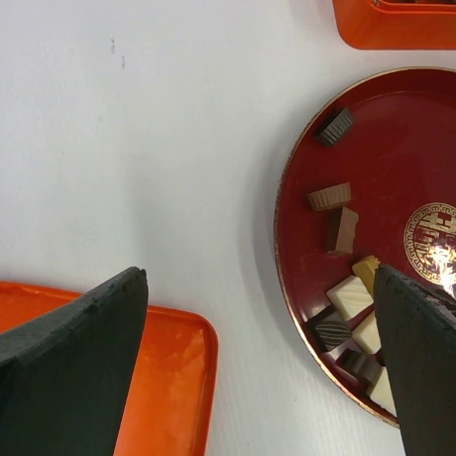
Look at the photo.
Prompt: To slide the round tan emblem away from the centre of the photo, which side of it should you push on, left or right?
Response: left

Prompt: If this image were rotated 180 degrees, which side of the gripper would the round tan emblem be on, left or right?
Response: left

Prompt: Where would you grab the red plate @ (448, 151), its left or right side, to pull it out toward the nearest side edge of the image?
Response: right

